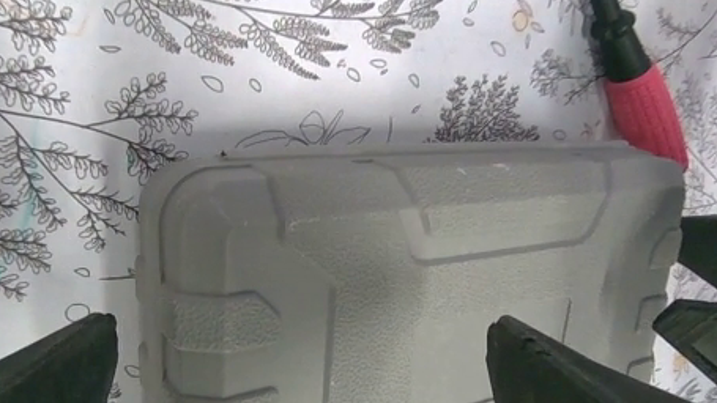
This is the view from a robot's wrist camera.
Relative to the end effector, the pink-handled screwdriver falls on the right.
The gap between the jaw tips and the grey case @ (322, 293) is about 0.4 inches.
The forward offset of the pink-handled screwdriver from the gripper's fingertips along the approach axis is 4.8 inches.
